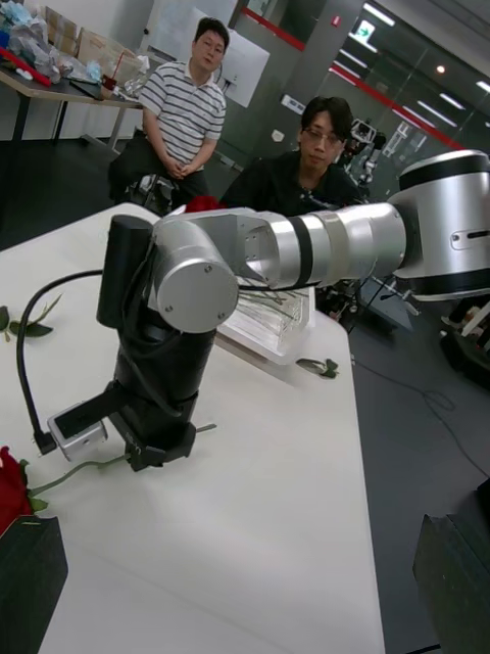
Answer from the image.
Prompt: The surface at (131, 368) closer than 0.5 m to the lens? Reply YES or NO.
Response: YES

Prompt: What's the camera depth reading for the surface at (27, 167)?
Response: 2.730 m

Prompt: Please estimate how far the surface at (149, 472) lies from the surface at (156, 560).
Response: 0.103 m

Prompt: How much more distant than the surface at (310, 588) is the surface at (40, 67)?
Response: 1.373 m

Prompt: how far between the surface at (409, 601) and the surface at (131, 368)
Response: 1.672 m

Prompt: Does the surface at (149, 472) appear closer to the camera than the surface at (156, 560) in this picture? Reply YES or NO.
Response: NO

Prompt: The surface at (409, 601) is how far from the camera?
Response: 1.491 m

